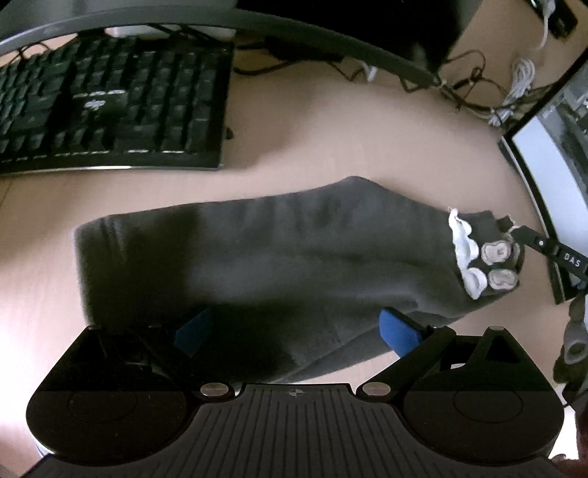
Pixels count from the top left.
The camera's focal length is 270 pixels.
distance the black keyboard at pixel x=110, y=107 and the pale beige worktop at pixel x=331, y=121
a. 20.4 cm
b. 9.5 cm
a
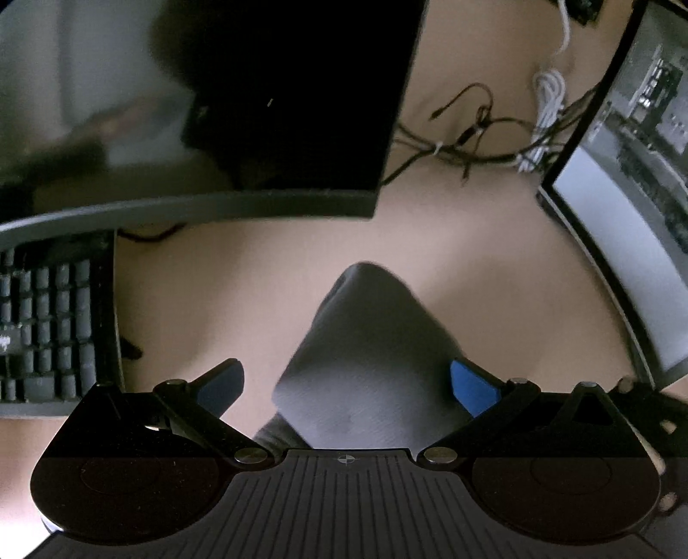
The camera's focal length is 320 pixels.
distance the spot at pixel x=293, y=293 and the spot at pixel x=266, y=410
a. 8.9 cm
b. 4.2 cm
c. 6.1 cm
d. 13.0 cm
a
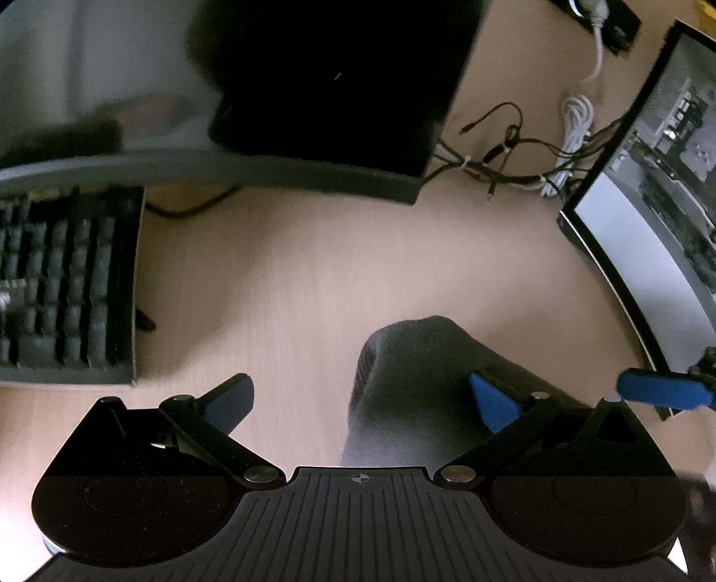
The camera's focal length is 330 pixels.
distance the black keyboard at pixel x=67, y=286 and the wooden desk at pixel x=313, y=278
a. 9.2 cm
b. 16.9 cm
b
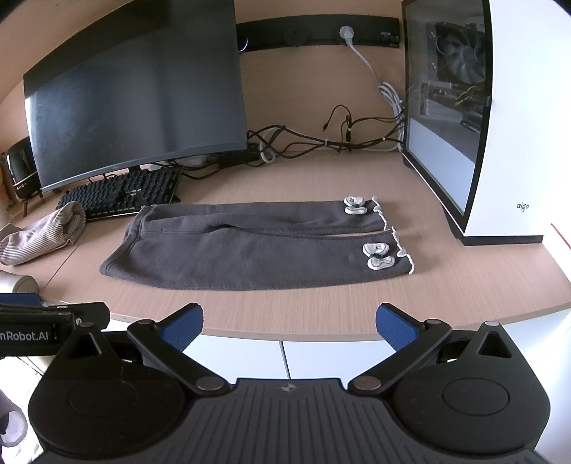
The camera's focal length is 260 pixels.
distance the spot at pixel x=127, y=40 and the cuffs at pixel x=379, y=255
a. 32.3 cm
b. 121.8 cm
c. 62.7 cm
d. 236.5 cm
c
